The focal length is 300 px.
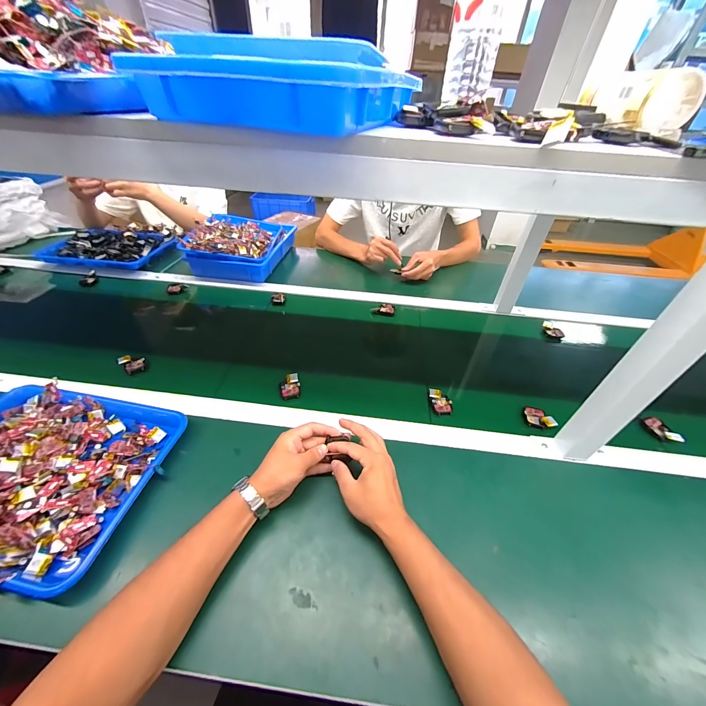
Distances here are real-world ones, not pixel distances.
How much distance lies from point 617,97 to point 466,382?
0.730 m

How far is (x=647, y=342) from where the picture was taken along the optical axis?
364 millimetres

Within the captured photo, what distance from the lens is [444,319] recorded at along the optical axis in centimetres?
100.3

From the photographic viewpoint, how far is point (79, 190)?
0.825m

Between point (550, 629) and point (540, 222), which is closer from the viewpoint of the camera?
point (550, 629)

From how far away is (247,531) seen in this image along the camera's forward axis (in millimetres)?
367

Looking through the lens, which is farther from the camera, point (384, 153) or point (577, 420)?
point (577, 420)

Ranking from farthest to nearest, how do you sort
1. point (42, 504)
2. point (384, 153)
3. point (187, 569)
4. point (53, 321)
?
point (53, 321) > point (42, 504) > point (187, 569) > point (384, 153)

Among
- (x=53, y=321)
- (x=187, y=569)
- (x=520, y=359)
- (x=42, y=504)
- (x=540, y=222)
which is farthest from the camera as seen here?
(x=53, y=321)

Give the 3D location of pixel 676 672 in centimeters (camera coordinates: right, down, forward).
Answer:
(33.8, 33.4, 31.5)

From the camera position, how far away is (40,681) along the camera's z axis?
248mm

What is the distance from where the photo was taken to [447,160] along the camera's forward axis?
11.30 inches

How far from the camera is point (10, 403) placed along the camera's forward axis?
1.614 feet

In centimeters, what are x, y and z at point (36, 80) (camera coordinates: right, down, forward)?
(-24.6, -21.2, 23.4)

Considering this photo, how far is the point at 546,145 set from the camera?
0.262 meters

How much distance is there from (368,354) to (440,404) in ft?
2.029

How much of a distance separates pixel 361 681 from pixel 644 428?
609 mm

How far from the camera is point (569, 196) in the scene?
28.9 cm

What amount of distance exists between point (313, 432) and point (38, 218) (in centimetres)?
122.5

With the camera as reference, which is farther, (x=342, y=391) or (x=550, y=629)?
(x=342, y=391)

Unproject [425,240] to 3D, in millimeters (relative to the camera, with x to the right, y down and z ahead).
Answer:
(264, -411, 1096)

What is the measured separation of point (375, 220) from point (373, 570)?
3.298 ft

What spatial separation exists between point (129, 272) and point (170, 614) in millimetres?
885
